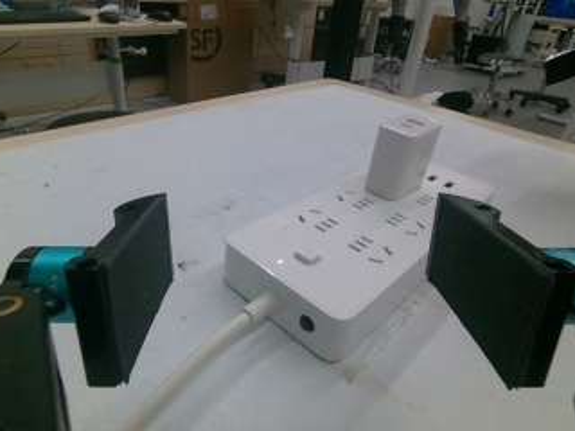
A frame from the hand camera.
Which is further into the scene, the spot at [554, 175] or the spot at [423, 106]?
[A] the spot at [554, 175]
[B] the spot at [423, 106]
B
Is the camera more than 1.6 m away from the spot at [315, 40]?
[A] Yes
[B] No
A
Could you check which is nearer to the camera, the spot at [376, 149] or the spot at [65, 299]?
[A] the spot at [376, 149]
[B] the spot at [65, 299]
B
